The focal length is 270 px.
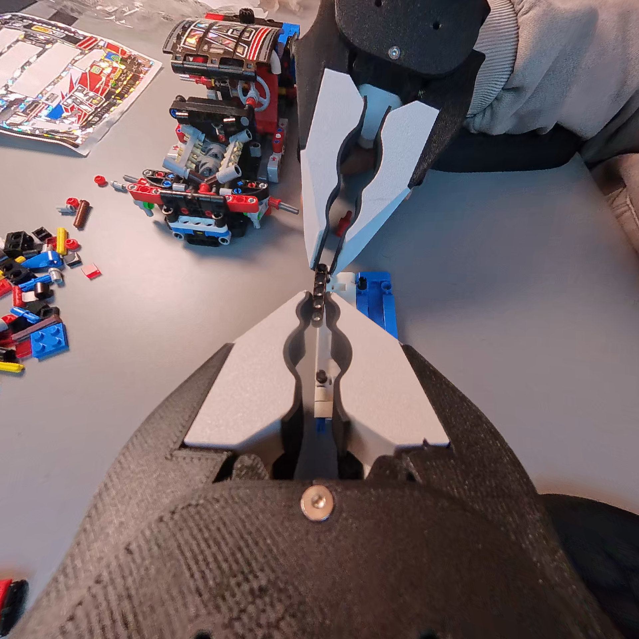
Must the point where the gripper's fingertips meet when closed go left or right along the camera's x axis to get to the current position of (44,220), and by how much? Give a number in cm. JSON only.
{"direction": "left", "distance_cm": 20.2}

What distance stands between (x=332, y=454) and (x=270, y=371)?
8.4cm

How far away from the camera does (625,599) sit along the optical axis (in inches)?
4.28

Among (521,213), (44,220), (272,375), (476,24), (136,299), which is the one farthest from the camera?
(521,213)

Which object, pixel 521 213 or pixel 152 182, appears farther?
pixel 521 213

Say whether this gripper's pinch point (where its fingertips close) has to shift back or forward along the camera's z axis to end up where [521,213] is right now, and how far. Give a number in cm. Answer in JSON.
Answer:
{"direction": "forward", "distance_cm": 8.1}

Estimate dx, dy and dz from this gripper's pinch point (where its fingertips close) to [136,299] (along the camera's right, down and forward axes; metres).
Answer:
(-0.120, 0.001, 0.022)

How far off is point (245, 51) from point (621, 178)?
329 millimetres

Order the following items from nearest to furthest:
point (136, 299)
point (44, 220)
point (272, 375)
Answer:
point (272, 375) → point (136, 299) → point (44, 220)

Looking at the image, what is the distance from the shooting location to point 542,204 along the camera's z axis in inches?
9.46

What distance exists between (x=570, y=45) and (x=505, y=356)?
0.231 m

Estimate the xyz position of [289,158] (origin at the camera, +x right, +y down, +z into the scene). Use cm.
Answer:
(-2.8, -14.8, 24.6)

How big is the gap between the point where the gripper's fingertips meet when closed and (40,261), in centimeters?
18.6

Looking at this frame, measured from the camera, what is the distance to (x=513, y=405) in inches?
6.31

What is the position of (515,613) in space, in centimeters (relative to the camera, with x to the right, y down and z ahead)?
(2.8, 4.2, 3.8)

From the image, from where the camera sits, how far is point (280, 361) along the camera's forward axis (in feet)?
0.289

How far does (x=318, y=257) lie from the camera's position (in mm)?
160

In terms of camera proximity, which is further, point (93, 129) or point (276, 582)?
point (93, 129)

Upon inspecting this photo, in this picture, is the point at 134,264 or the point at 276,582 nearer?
the point at 276,582

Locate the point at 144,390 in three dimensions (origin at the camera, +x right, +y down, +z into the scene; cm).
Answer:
(-9.9, 4.0, 15.1)

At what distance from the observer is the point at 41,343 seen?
0.503ft

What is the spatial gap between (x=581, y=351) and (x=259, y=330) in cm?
21.3

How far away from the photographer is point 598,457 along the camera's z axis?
150mm

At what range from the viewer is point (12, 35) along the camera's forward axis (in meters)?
0.261

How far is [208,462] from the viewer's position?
0.198 feet

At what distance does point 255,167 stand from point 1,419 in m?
0.224

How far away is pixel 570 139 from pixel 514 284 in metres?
0.181
